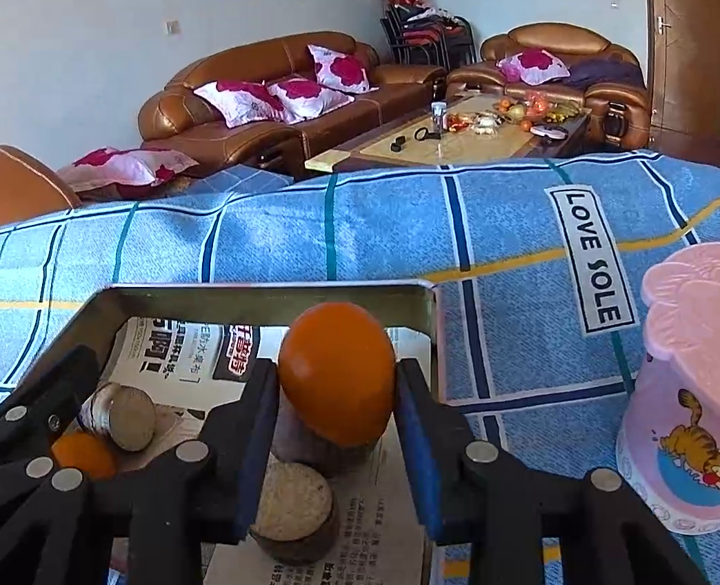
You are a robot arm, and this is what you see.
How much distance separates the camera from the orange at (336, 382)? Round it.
10 cm.
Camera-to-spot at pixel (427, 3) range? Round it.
348 cm.
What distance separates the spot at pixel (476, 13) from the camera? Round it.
329 cm.
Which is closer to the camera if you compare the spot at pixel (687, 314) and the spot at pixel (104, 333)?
The spot at pixel (687, 314).
